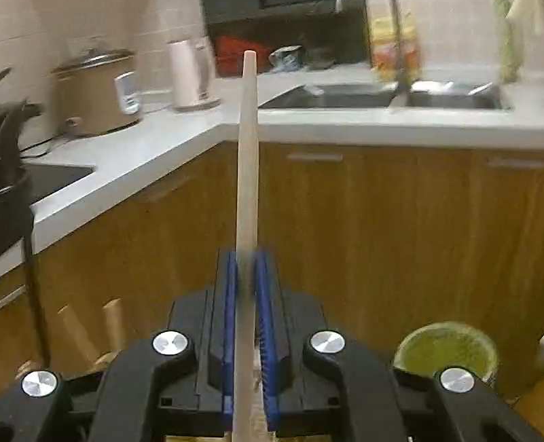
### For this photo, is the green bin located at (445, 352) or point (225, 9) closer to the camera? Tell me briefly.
Looks like the green bin located at (445, 352).

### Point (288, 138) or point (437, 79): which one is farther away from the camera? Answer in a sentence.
Point (437, 79), it's more distant.

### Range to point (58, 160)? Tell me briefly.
Depth: 37.5 inches.

